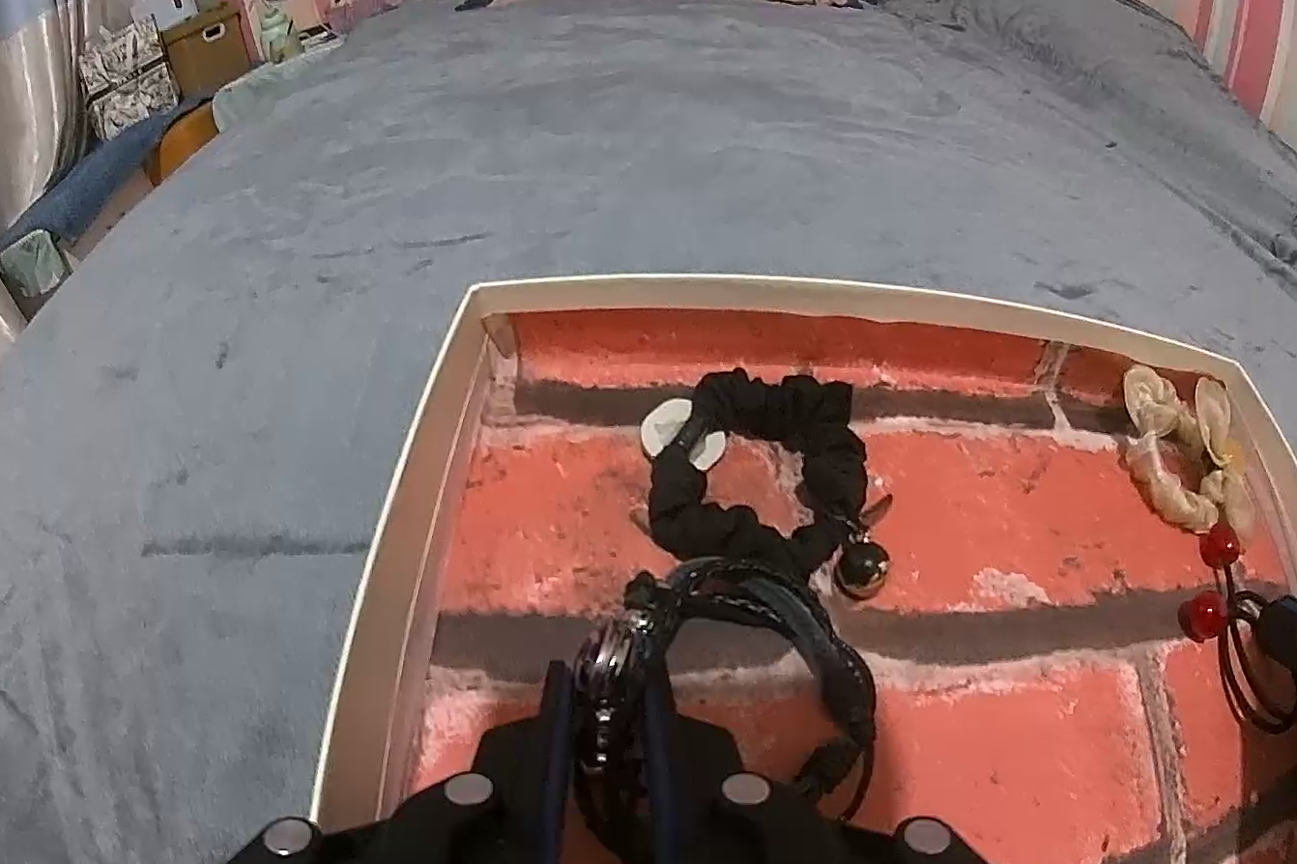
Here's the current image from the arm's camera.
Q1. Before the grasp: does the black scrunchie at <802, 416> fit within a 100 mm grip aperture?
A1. yes

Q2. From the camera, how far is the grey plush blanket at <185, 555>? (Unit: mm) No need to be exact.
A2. The depth is 162 mm.

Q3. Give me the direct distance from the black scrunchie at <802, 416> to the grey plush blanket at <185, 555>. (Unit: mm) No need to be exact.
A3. roughly 197 mm

